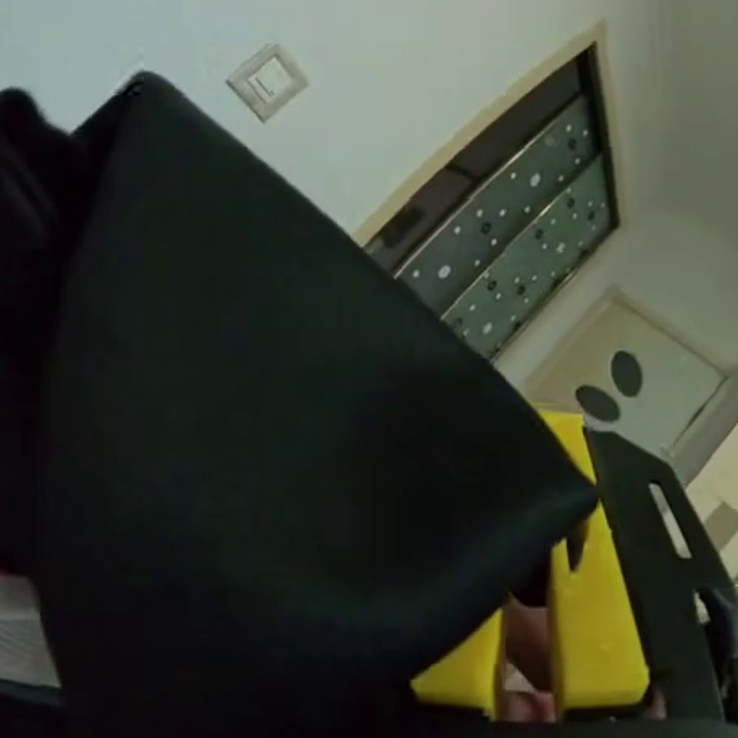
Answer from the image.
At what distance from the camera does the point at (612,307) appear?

3.18m or so.

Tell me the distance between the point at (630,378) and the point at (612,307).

Close to 0.60m.

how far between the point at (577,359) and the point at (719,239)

It comes to 1.58m.

